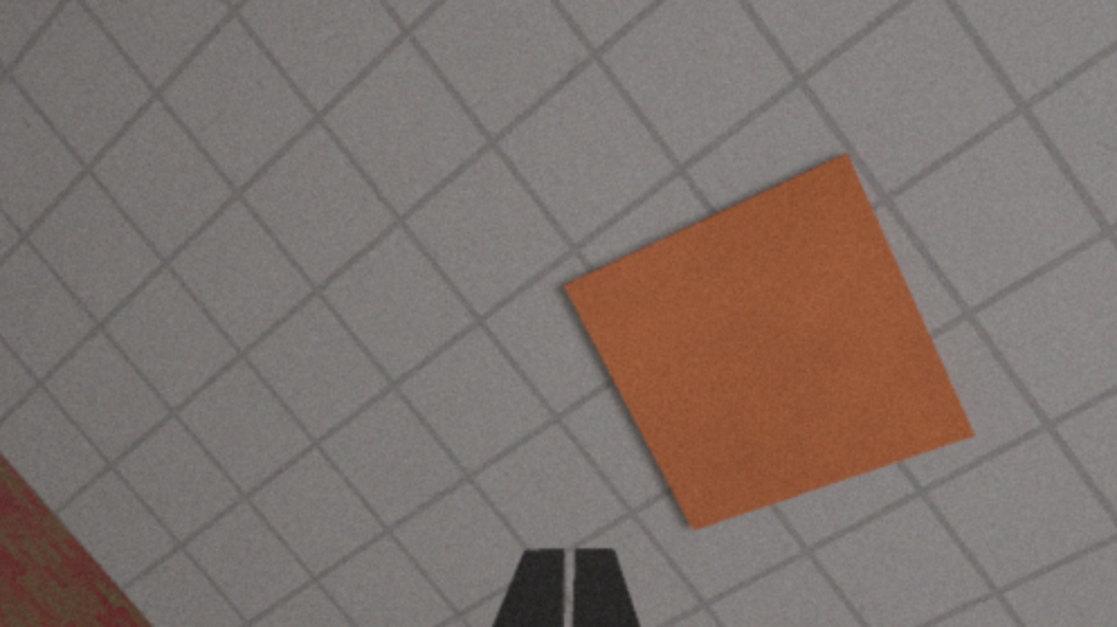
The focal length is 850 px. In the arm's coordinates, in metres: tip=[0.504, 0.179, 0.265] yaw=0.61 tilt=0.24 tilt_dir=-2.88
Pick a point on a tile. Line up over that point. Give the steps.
Tile: at (772, 349)
Spot straight below the gripper: (720, 206)
Error right in the picture ≈ 0.020 m
Error up in the picture ≈ -0.047 m
Picture right, in the arm's axes = (cos(yaw), sin(yaw)) = (cos(0.61), sin(0.61)) = (0.820, 0.573)
Picture up, in the arm's axes = (-sin(yaw), cos(yaw)) = (-0.573, 0.820)
Move = error right * picture right + error up * picture up = 0.020 * (0.820, 0.573) + (-0.047) * (-0.573, 0.820) = (0.043, -0.027) m
Goal = tip + move = (0.504, 0.179) + (0.043, -0.027) = (0.547, 0.152) m
Length of the move = sqrt(0.043^2 + (-0.027)^2) = 0.051 m
Lined up before the move (within 0.02 m)? 0.051 >= 0.02, so no
